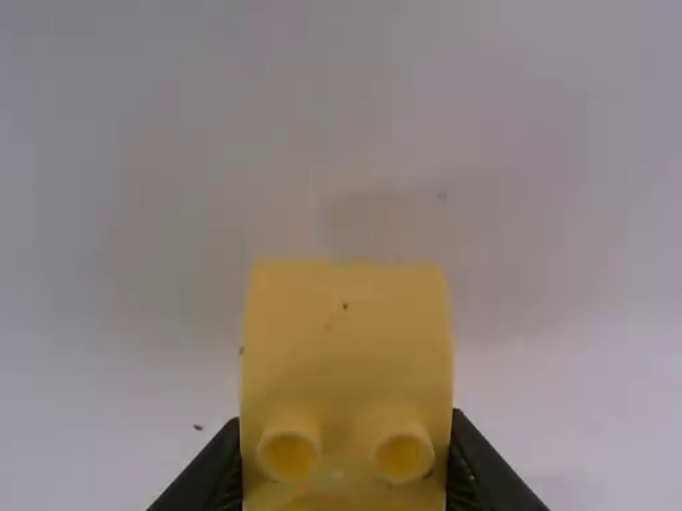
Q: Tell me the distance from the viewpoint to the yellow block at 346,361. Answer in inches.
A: 3.1 inches.
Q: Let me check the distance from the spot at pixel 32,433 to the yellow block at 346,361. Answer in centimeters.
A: 9.1 centimeters.
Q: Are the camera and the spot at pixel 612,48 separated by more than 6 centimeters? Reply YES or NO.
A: YES.
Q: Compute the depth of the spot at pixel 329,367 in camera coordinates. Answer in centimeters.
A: 8.0 centimeters.
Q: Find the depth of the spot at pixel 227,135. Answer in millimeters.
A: 94 millimeters.
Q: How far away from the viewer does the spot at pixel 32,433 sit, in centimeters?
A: 12.4 centimeters.
